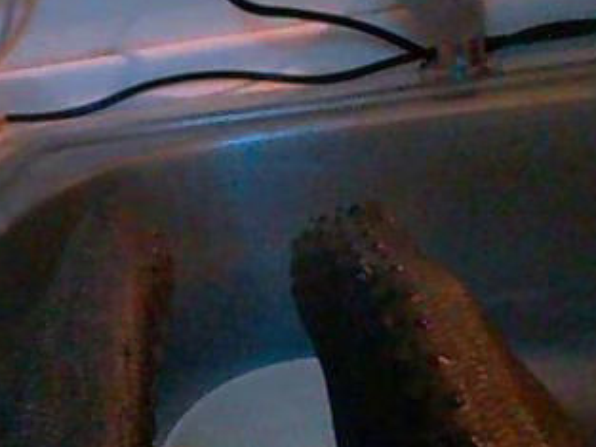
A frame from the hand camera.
[request] Pixel column 337, row 377 and pixel column 101, row 33: which of them is farther from the lens?
[reply] pixel column 101, row 33
[request] Between pixel column 576, row 139 and pixel column 473, row 409, what's closest to the camera?
[reply] pixel column 473, row 409
[request] Find which of pixel column 379, row 42 and pixel column 2, row 233 lies farther from the camera.
[reply] pixel column 379, row 42
[request] Is pixel column 393, row 307 less than 5 centimeters away from where the picture was taken?
[reply] No.
[request] Say how far pixel column 337, row 377 is from pixel column 2, row 233. Give it in centimeters. Leave out the unit.
[reply] 27.7
